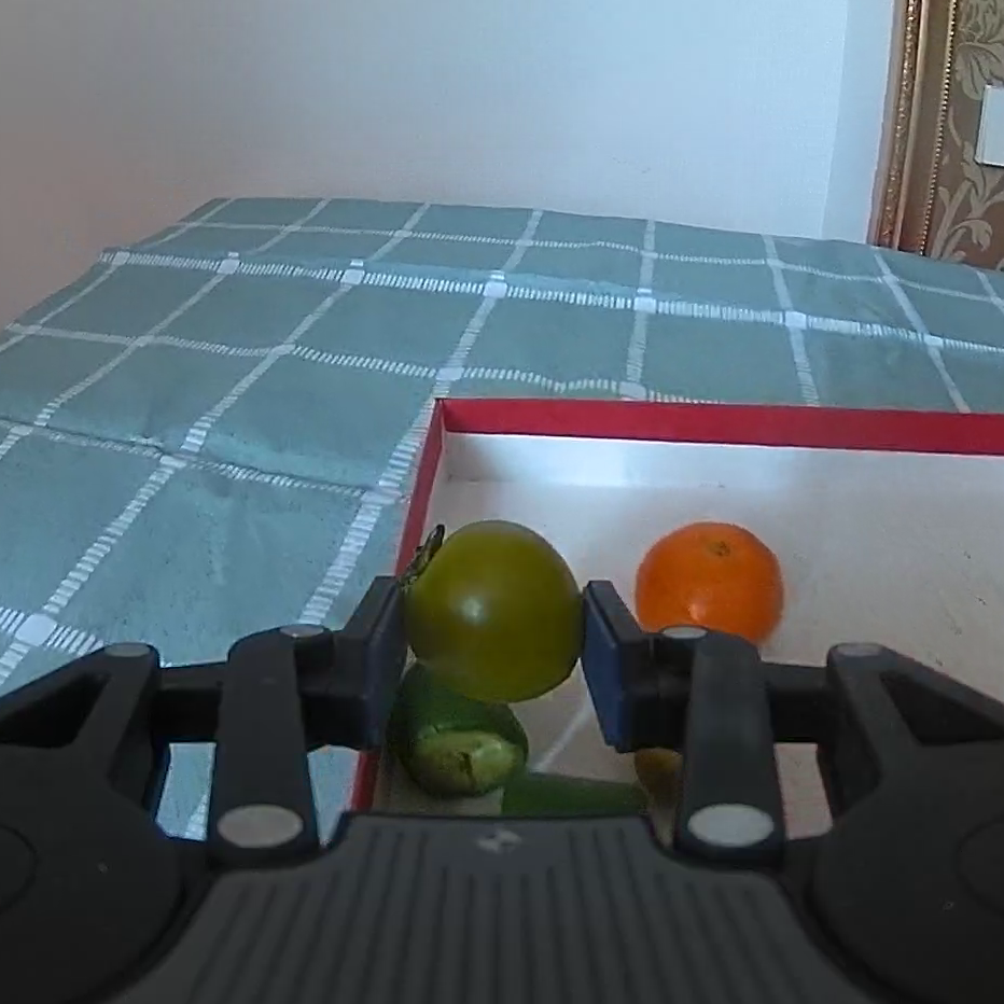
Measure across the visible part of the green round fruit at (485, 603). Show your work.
Real size ≈ 3.2 cm
Endpoints: (431, 559), (572, 672)
Size in the image = √((572 − 431)² + (672 − 559)²) = 181 px
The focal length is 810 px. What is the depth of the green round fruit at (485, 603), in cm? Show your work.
Depth = focal length × real size / size in the image = 810 × 3.2 / 181 = 14.3 cm
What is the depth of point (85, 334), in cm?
42.2
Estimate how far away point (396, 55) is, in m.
0.74
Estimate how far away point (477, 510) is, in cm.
28.7
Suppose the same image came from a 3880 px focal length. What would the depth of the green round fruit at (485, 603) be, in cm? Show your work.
Depth = focal length × real size / size in the image = 3880 × 3.2 / 181 = 68.6 cm
